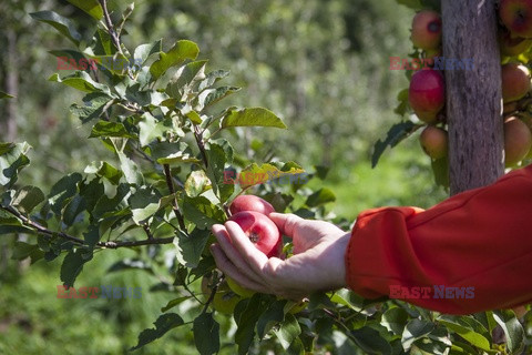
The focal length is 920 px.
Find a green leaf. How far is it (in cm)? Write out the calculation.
Location: (252, 119)
Edge pixels: (223, 118), (282, 120)
Size in pixels = sqrt((282 - 223)**2 + (120 - 118)**2) = 59 px
Actual size ~ 7.2 cm
Distance from the camera = focal length * actual size / size in pixels = 920 * 7.2 / 59 = 112.3 cm
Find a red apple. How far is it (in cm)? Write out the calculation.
Location: (427, 94)
Edge pixels: (427, 122), (428, 69)
Size in pixels = sqrt((428 - 427)**2 + (122 - 69)**2) = 53 px
Actual size ~ 7.5 cm
Distance from the camera = focal length * actual size / size in pixels = 920 * 7.5 / 53 = 130.2 cm
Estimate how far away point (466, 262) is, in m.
1.001
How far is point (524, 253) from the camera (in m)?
0.985
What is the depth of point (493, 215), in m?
1.003
